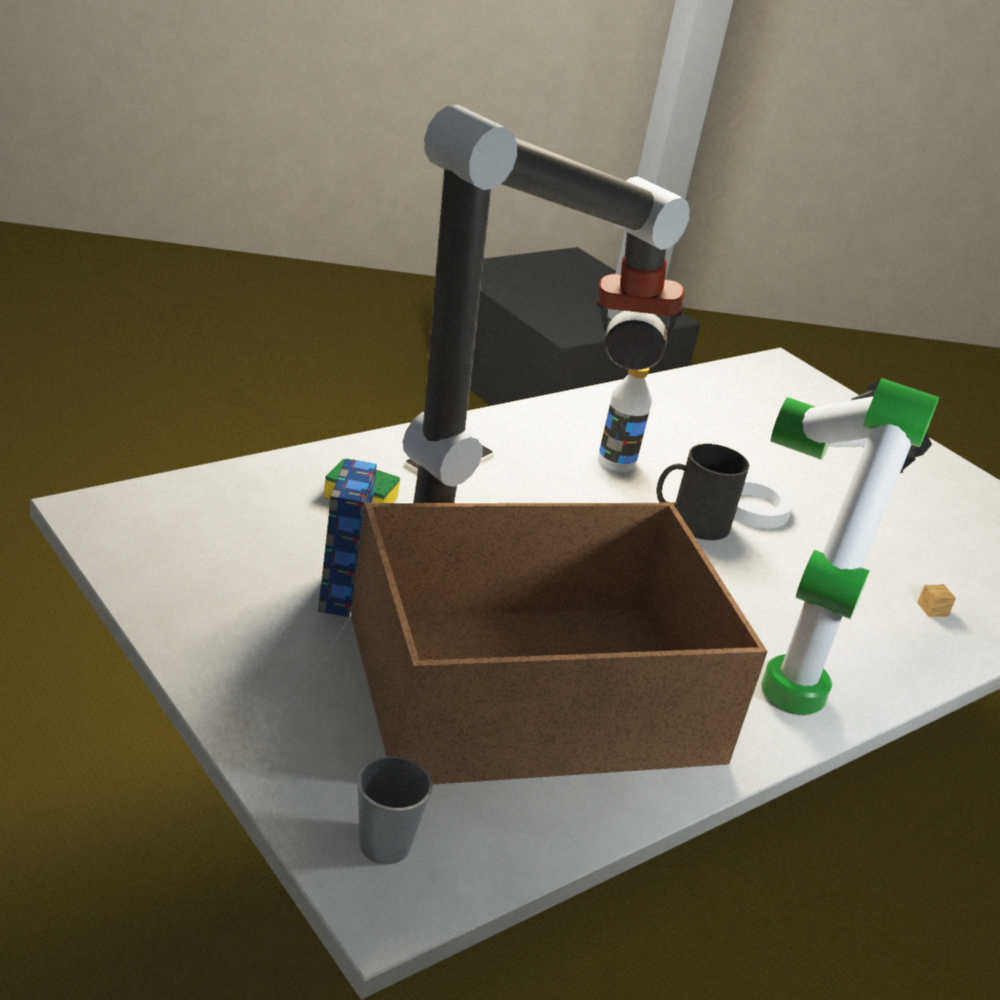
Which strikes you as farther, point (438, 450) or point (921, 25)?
point (921, 25)

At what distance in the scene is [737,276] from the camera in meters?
4.536

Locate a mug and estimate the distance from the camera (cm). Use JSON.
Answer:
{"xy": [708, 489], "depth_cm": 190.1}

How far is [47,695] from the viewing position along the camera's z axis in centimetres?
246.8

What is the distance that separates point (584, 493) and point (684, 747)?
1.933 ft

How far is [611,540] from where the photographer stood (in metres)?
1.685

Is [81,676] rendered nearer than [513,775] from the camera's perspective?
No

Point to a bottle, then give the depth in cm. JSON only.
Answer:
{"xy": [626, 423], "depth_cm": 203.0}

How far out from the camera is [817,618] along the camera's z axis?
157.5cm

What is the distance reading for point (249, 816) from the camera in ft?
4.432

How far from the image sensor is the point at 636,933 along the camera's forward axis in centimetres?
221.3

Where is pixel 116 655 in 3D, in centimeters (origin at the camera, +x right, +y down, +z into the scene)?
(-75.8, 30.7, 259.3)

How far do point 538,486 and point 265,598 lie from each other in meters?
0.512

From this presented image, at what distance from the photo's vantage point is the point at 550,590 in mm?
1706

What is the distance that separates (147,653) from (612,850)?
0.583 m

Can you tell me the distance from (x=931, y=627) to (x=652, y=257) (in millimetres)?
654

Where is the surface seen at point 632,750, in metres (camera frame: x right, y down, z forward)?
(0.149, 0.282, 1.478)

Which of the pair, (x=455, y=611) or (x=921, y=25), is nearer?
(x=455, y=611)

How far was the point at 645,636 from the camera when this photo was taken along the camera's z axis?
1714 millimetres
